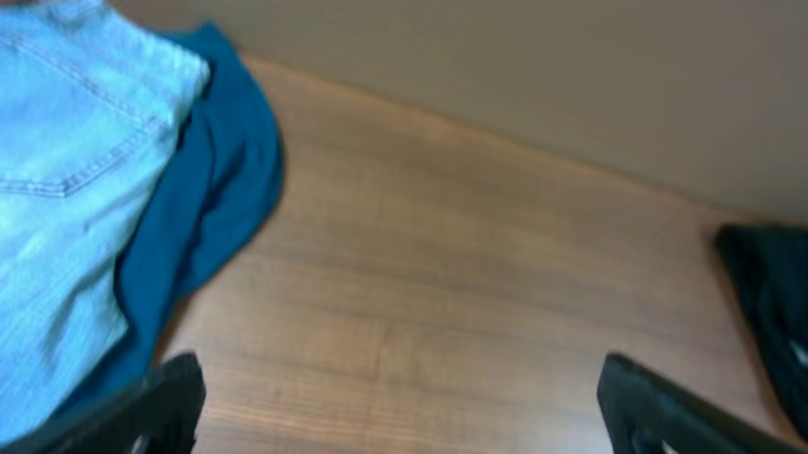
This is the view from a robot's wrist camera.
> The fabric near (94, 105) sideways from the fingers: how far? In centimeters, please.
Left: 26.5 cm.
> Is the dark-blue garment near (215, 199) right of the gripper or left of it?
Left.
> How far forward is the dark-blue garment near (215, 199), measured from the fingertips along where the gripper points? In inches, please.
10.4 in.
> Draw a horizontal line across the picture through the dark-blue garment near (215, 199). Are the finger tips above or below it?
Below.
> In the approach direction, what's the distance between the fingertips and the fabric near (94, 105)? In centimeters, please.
28.4 cm.
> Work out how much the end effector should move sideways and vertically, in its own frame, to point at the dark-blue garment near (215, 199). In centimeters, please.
Left: 16.8 cm and down: 6.5 cm.
